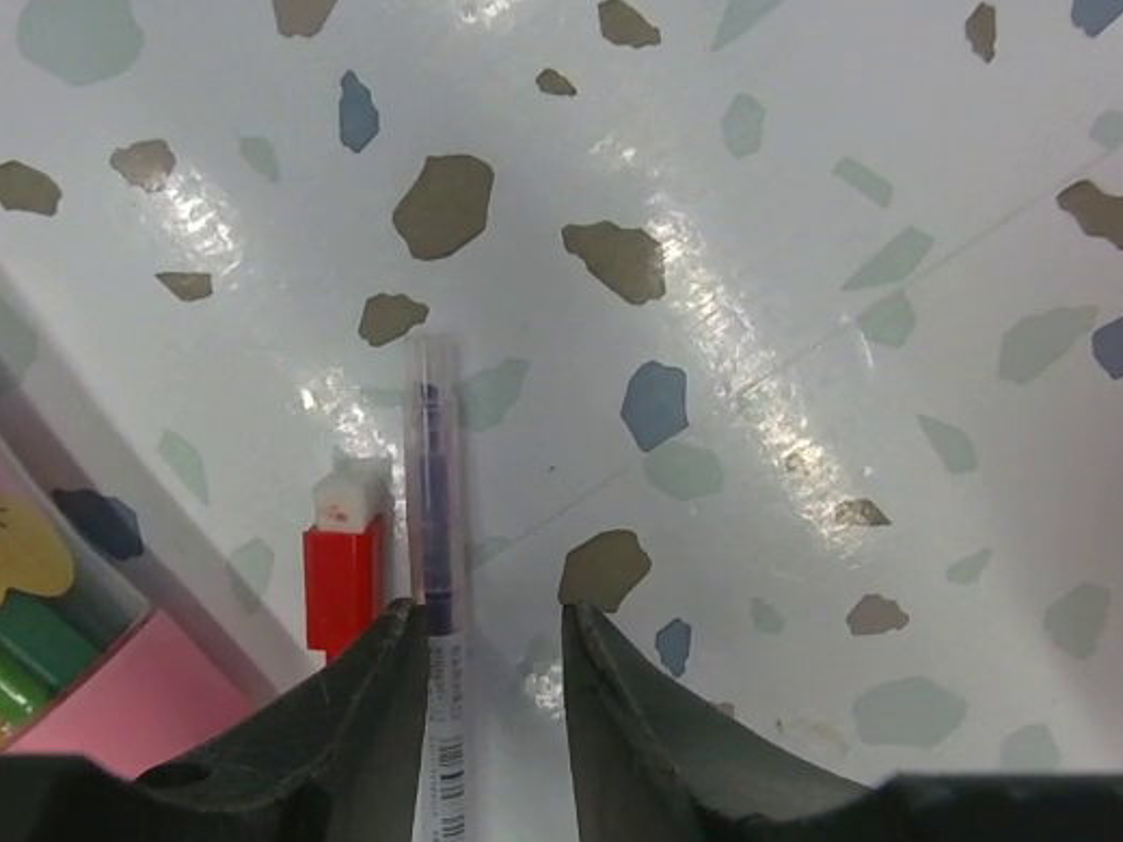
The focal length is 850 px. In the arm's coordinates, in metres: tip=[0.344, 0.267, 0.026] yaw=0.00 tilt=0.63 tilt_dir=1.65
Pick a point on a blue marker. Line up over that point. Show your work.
Blue marker: pixel (430, 435)
Spot straight below the gripper: (495, 590)
Gap right in the picture ≈ -0.012 m
Gap up in the picture ≈ 0.030 m
Picture right, in the arm's axes = (cos(yaw), sin(yaw)) = (cos(0.00), sin(0.00)) = (1.000, 0.000)
Picture up, in the arm's axes = (-sin(yaw), cos(yaw)) = (0.000, 1.000)
Move = gap right * picture right + gap up * picture up = -0.012 * (1.000, 0.000) + 0.030 * (0.000, 1.000) = (-0.012, 0.030) m
Target = tip + move = (0.344, 0.267) + (-0.012, 0.030) = (0.332, 0.297) m
Length of the move = sqrt((-0.012)^2 + 0.030^2) = 0.032 m
Lined up before the move (within 0.02 m)? 0.032 >= 0.02, so no
